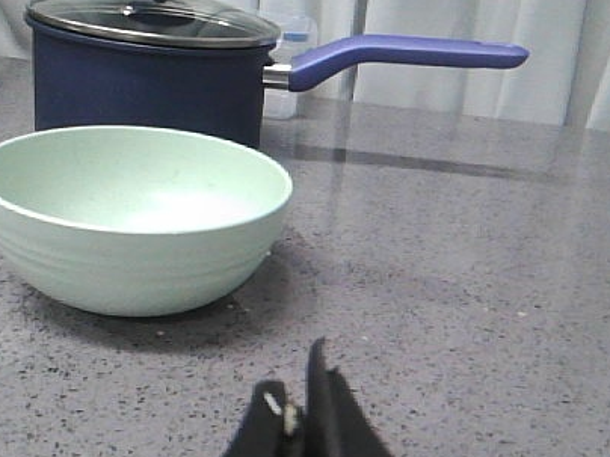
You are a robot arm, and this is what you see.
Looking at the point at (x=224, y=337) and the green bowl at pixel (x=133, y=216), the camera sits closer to the point at (x=224, y=337).
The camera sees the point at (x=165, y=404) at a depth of 10.4 in.
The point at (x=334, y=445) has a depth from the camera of 3.5 in.
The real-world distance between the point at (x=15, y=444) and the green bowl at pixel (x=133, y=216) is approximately 6.4 in.
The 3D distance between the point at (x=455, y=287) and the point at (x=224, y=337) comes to 5.2 in.
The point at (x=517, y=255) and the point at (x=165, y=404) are 9.5 in apart.
